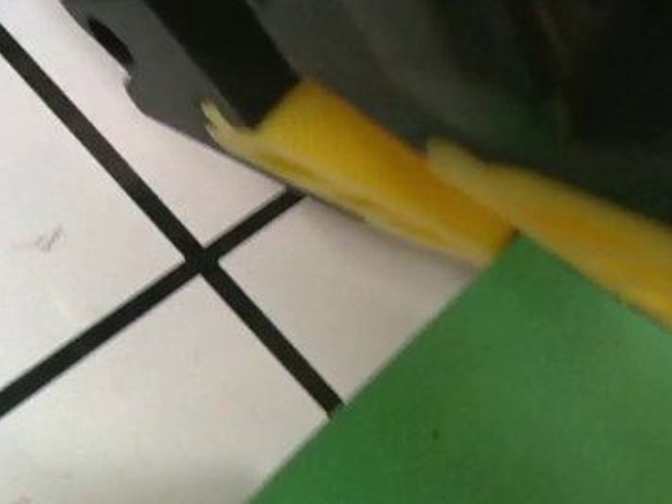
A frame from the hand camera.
measured depth of the point at (23, 472): 4.7 inches
measured depth of the point at (91, 436): 4.9 inches
measured depth of the point at (218, 423): 5.1 inches
measured depth of the point at (589, 431): 5.5 inches
measured depth of the point at (436, 319): 5.6 inches
measured depth of the point at (470, 438): 5.3 inches
